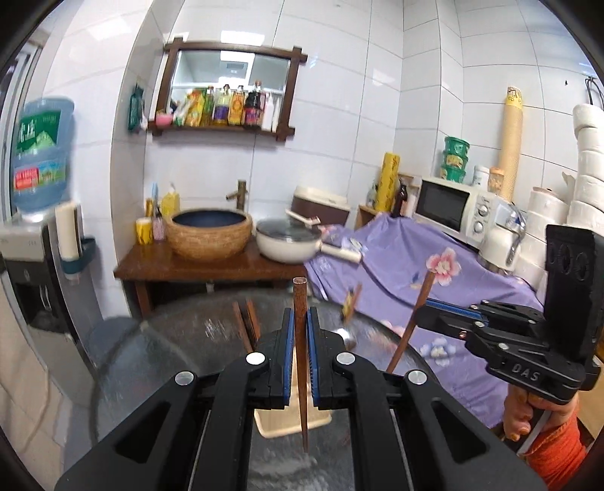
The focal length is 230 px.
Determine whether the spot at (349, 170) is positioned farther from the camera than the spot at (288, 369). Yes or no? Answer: yes
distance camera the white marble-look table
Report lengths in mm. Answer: I can't see the white marble-look table here.
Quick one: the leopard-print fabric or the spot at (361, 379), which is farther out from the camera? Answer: I can't find the leopard-print fabric in this picture.
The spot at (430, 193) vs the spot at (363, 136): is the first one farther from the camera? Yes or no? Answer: no
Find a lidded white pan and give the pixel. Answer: (288, 241)
